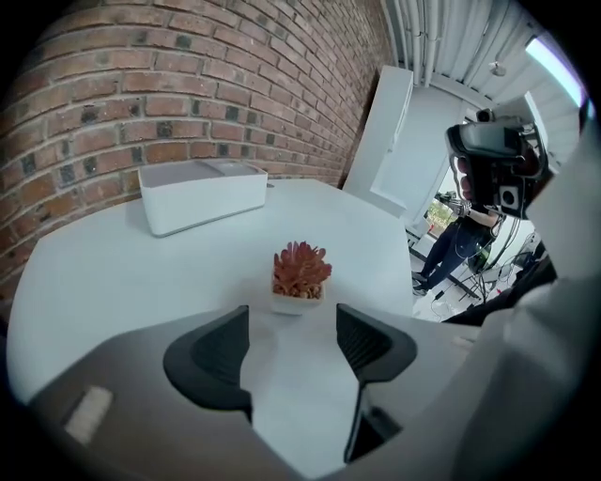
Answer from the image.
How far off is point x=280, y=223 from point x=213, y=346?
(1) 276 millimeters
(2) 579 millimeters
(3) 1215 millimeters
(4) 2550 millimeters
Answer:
(1) 276 millimeters
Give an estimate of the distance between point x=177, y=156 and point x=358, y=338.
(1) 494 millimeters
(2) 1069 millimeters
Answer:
(1) 494 millimeters
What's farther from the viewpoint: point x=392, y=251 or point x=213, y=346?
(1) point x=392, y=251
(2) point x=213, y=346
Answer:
(1) point x=392, y=251
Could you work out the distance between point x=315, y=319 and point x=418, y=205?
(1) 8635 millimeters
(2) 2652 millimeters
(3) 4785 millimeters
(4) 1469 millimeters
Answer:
(2) 2652 millimeters
